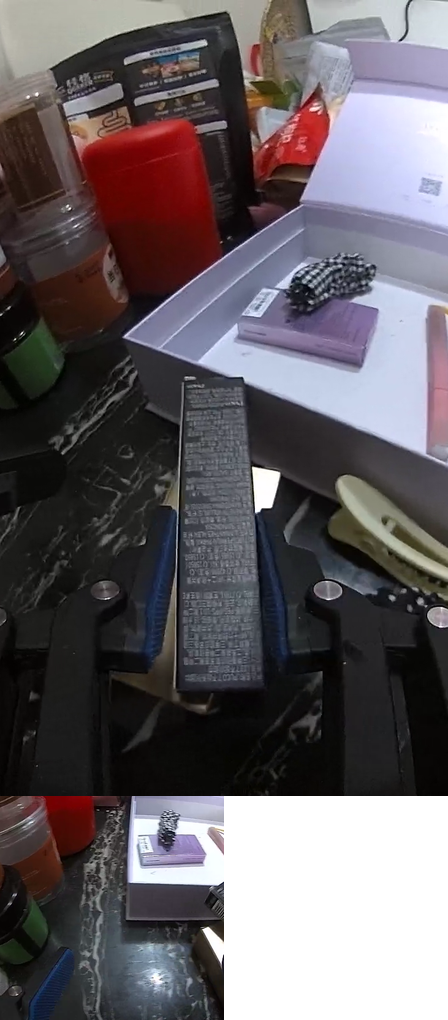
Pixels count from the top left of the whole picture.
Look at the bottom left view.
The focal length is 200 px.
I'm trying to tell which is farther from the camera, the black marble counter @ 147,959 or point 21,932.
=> the black marble counter @ 147,959
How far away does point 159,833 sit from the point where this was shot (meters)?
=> 0.250 meters
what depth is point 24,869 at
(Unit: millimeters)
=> 184 millimeters
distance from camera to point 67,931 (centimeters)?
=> 21.3 centimeters
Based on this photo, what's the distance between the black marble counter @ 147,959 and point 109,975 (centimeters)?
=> 4.1 centimeters
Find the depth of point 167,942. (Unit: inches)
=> 7.7 inches
